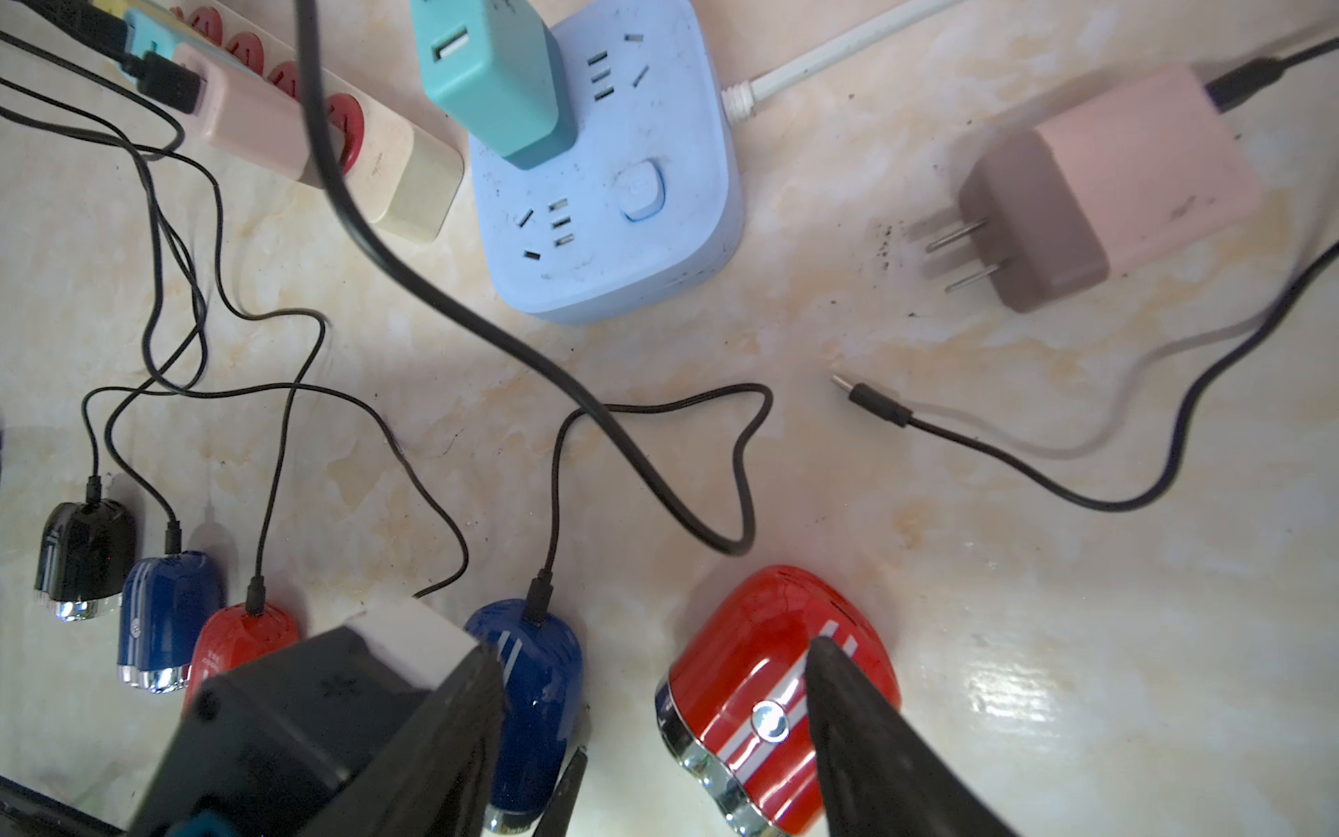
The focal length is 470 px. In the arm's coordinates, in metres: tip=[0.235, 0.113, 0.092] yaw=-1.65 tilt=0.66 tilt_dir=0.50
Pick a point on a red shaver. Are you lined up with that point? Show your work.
Red shaver: at (752, 688)
Going straight down, the gripper lands at: (745, 569)
Error right in the picture: about 0.009 m
Error up in the picture: about -0.024 m
Picture right, in the arm's axes = (cos(yaw), sin(yaw)) = (cos(-1.65), sin(-1.65)) = (-0.079, -0.997)
Picture up, in the arm's axes = (-sin(yaw), cos(yaw)) = (0.997, -0.079)
Move = error right * picture right + error up * picture up = 0.009 * (-0.079, -0.997) + (-0.024) * (0.997, -0.079) = (-0.025, -0.007) m
Goal = tip + move = (0.235, 0.113) + (-0.025, -0.007) = (0.210, 0.106) m
Length of the move = sqrt((-0.025)^2 + (-0.007)^2) = 0.026 m
Lined up (within 0.02 m)? 0.026 >= 0.02, so no
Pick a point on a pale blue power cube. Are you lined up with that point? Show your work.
Pale blue power cube: at (616, 180)
Going straight down, the gripper lands at: (745, 569)
Error right in the picture: about -0.033 m
Error up in the picture: about 0.125 m
Picture right, in the arm's axes = (cos(yaw), sin(yaw)) = (cos(-1.65), sin(-1.65)) = (-0.079, -0.997)
Picture up, in the arm's axes = (-sin(yaw), cos(yaw)) = (0.997, -0.079)
Move = error right * picture right + error up * picture up = -0.033 * (-0.079, -0.997) + 0.125 * (0.997, -0.079) = (0.127, 0.023) m
Goal = tip + move = (0.235, 0.113) + (0.127, 0.023) = (0.362, 0.136) m
Length of the move = sqrt(0.127^2 + 0.023^2) = 0.129 m
Lined up (within 0.02 m)? 0.129 >= 0.02, so no
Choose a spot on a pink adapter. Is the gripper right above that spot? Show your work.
Pink adapter: at (1115, 174)
Going straight down, the gripper lands at: (745, 569)
Error right in the picture: about 0.098 m
Error up in the picture: about 0.105 m
Picture right, in the arm's axes = (cos(yaw), sin(yaw)) = (cos(-1.65), sin(-1.65)) = (-0.079, -0.997)
Picture up, in the arm's axes = (-sin(yaw), cos(yaw)) = (0.997, -0.079)
Move = error right * picture right + error up * picture up = 0.098 * (-0.079, -0.997) + 0.105 * (0.997, -0.079) = (0.097, -0.106) m
Goal = tip + move = (0.235, 0.113) + (0.097, -0.106) = (0.332, 0.007) m
Length of the move = sqrt(0.097^2 + (-0.106)^2) = 0.144 m
Lined up (within 0.02 m)? 0.144 >= 0.02, so no
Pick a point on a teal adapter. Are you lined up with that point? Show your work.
Teal adapter: at (500, 72)
Going straight down, the gripper lands at: (745, 569)
Error right in the picture: about -0.050 m
Error up in the picture: about 0.139 m
Picture right, in the arm's axes = (cos(yaw), sin(yaw)) = (cos(-1.65), sin(-1.65)) = (-0.079, -0.997)
Picture up, in the arm's axes = (-sin(yaw), cos(yaw)) = (0.997, -0.079)
Move = error right * picture right + error up * picture up = -0.050 * (-0.079, -0.997) + 0.139 * (0.997, -0.079) = (0.143, 0.039) m
Goal = tip + move = (0.235, 0.113) + (0.143, 0.039) = (0.378, 0.152) m
Length of the move = sqrt(0.143^2 + 0.039^2) = 0.148 m
Lined up (within 0.02 m)? 0.148 >= 0.02, so no
